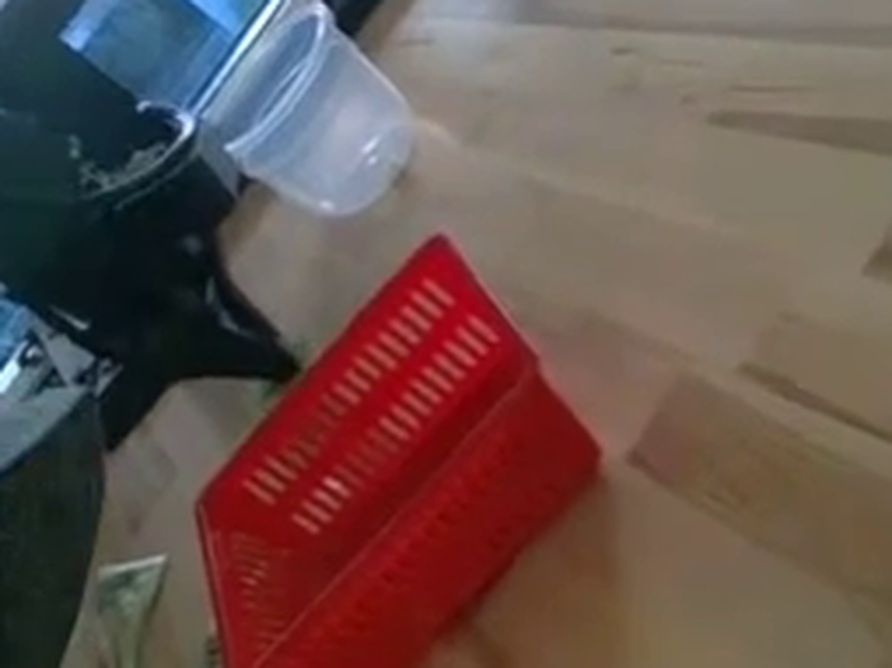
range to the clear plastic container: 592 mm
